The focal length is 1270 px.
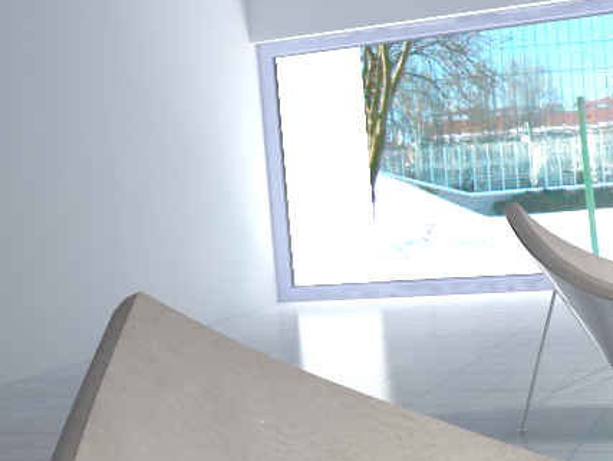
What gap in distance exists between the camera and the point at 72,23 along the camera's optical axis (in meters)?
7.24

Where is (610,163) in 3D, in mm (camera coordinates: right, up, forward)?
(2460, 548, 10562)

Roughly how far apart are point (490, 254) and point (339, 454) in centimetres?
959

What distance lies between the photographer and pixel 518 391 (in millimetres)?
5059

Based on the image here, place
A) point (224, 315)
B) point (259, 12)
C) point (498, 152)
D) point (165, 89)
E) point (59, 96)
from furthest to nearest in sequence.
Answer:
point (498, 152) → point (259, 12) → point (224, 315) → point (165, 89) → point (59, 96)

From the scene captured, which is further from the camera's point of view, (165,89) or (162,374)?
(165,89)

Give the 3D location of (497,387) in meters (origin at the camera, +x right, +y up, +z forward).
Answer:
(0.76, -0.63, 5.20)

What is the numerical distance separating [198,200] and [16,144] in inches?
86.7

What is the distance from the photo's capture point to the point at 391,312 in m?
8.46

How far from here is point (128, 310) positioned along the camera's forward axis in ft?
4.61

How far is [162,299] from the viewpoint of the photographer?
26.5 ft

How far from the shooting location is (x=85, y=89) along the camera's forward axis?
24.1 ft

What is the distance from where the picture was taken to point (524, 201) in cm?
1082

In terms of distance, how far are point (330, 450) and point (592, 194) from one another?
9454 millimetres

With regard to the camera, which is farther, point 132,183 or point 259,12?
point 259,12

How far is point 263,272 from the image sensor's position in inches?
379

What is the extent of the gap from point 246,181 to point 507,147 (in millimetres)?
2567

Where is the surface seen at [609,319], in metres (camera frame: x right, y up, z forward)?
(0.89, -0.26, 3.84)

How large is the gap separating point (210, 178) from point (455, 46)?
3.09 meters

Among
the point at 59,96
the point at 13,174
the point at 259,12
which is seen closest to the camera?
the point at 13,174

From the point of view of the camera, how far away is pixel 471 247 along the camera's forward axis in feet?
36.1

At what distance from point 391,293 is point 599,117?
2.45 m

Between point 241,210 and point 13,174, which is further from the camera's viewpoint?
point 241,210
